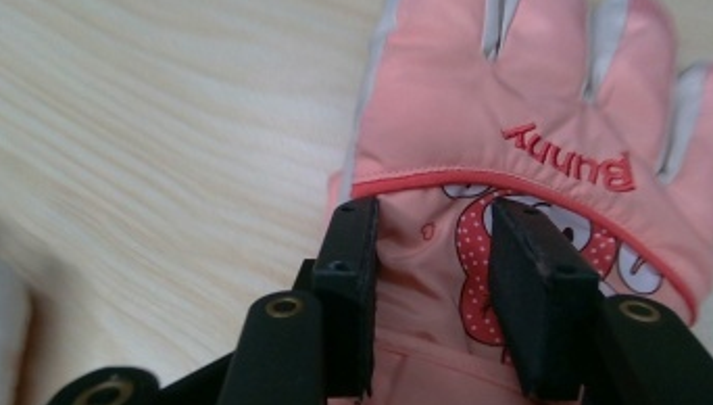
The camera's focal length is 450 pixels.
In this image, is pixel (563,101) over 7 centimeters away from the camera? True or false?
=> True
So how far is pixel (689,299) from pixel (513,1)? Measure in cm.
=> The 3D distance between pixel (689,299) and pixel (513,1) comes to 9 centimeters.
Please tell me the depth of pixel (513,1) as seen from the camera. Measure in cm.
=> The scene depth at pixel (513,1) is 13 centimeters.
checking depth order, pixel (689,299) or pixel (15,224) nearer the camera?
=> Comparing how far pixel (689,299) and pixel (15,224) are from the camera, the nearer is pixel (689,299).
I need to know which is nearer the camera, pixel (219,140) or pixel (455,397).
=> When pixel (219,140) and pixel (455,397) are compared by distance to the camera, the closer is pixel (455,397).
Could you work out the distance between pixel (219,140) and pixel (563,101)? Measure in cm.
=> The Euclidean distance from pixel (219,140) to pixel (563,101) measures 12 centimeters.
How far does pixel (13,97) lie from the point of view of this shot? Measure in cm.
=> Relative to the camera, pixel (13,97) sits at a depth of 20 centimeters.
Next, the distance between pixel (455,397) and pixel (15,224). Measure in cm.
=> distance from pixel (455,397) to pixel (15,224) is roughly 17 centimeters
